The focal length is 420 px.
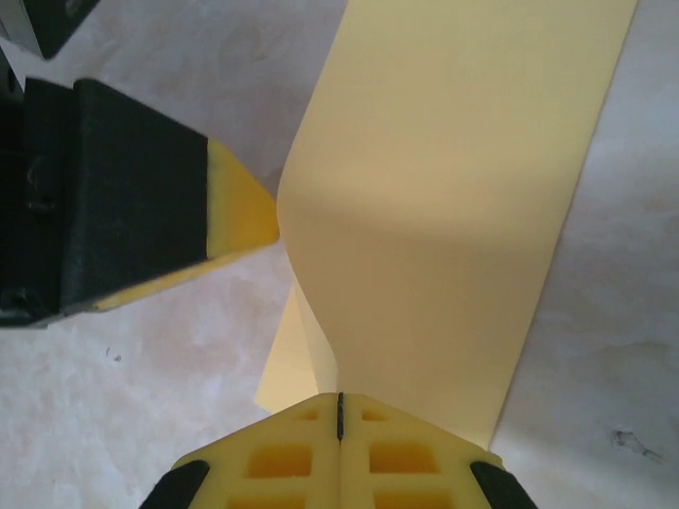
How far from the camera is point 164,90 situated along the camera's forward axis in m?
0.247

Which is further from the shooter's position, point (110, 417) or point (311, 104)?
point (110, 417)

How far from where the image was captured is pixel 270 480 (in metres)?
0.059

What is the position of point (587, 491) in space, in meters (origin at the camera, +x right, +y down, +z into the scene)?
(0.075, 0.071, 0.125)

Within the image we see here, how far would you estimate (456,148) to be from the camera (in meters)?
0.161

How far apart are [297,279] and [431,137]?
0.081 metres

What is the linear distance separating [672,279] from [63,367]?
299mm

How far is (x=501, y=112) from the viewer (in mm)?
156

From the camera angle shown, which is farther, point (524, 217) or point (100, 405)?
point (100, 405)

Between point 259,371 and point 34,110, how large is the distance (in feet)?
0.412

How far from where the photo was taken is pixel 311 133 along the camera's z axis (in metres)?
0.193

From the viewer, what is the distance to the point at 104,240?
0.335 ft

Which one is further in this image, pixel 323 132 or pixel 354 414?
pixel 323 132

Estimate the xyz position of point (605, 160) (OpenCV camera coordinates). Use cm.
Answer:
(8.9, -3.3, 13.8)

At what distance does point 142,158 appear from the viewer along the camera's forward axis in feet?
0.359

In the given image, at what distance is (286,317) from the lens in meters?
0.183

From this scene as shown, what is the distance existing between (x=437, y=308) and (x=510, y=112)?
0.077 meters

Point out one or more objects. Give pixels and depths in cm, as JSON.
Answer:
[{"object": "paper", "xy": [456, 181], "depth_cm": 15.9}]
